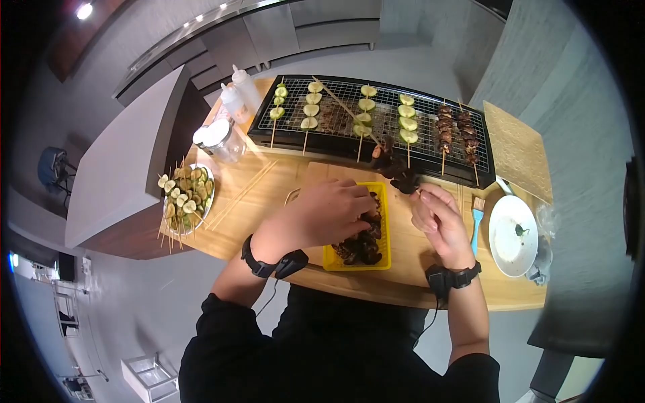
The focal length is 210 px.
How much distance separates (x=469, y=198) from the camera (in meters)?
0.413

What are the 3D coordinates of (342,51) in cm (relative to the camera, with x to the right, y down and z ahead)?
(19.1, -168.1, 172.1)

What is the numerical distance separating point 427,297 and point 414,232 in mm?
144

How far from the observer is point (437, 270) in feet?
1.074

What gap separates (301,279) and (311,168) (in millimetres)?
244

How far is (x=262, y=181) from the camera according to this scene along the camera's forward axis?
48.6 centimetres

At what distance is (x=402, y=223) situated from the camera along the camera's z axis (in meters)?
0.404

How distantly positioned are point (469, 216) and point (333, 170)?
1.138ft

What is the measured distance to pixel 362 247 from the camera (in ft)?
1.198

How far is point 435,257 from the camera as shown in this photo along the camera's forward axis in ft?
1.232

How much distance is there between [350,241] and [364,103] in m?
0.316

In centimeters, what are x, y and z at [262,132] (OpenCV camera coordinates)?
(-15.4, -19.0, 47.0)

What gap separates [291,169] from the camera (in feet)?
1.592

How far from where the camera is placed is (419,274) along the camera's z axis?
373 mm

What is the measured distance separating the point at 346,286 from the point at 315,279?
0.066 m

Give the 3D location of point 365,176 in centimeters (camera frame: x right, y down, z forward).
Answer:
(8.9, -7.1, 43.8)

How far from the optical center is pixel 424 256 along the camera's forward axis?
1.245ft
